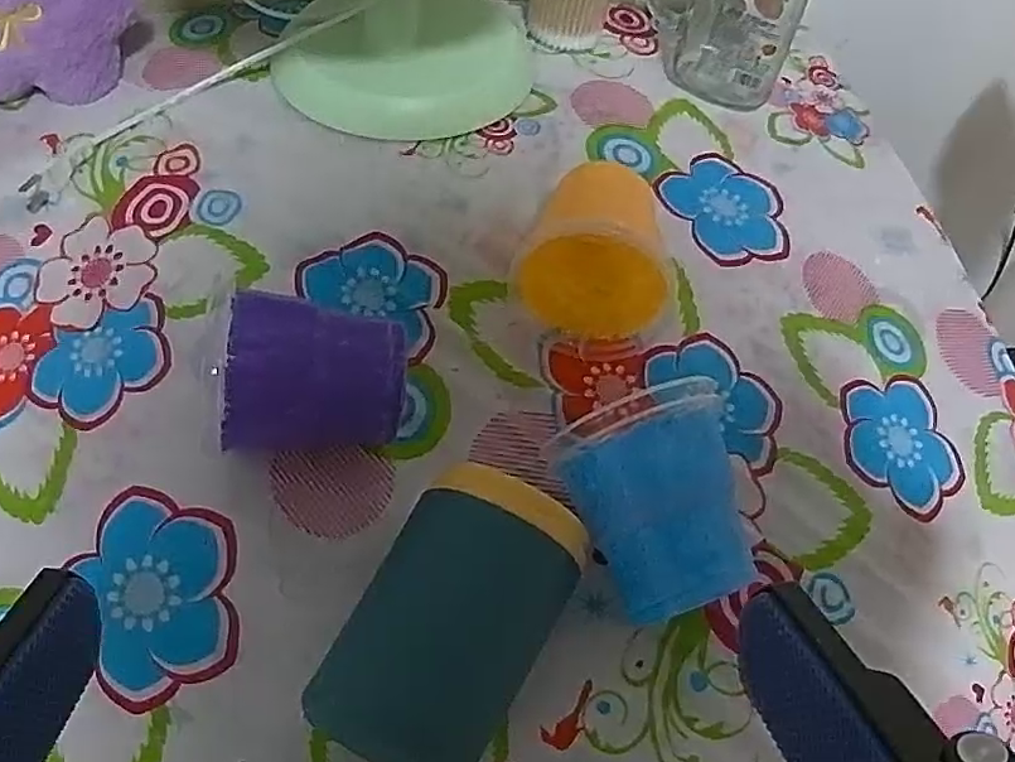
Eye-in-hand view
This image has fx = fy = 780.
Question: In a left-right mirrored copy of the photo, which side of the blue cup @ (655, 510) is the purple cup @ (310, 374) on, left or right?
Answer: right

Question: To push the purple cup @ (310, 374) closer to the orange cup @ (594, 256), which way in the camera image should the gripper shove it, left or right?
Answer: right

